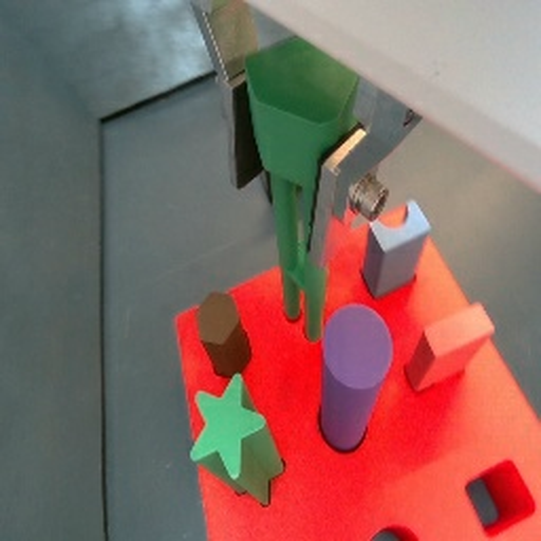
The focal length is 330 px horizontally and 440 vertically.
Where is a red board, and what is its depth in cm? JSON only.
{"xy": [434, 444], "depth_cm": 22.5}
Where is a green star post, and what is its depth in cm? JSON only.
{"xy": [233, 434], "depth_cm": 14.8}
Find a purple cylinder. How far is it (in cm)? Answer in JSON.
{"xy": [353, 370], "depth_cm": 15.3}
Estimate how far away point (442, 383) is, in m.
0.240
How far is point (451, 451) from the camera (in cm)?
22.2
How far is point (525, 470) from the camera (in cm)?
21.2
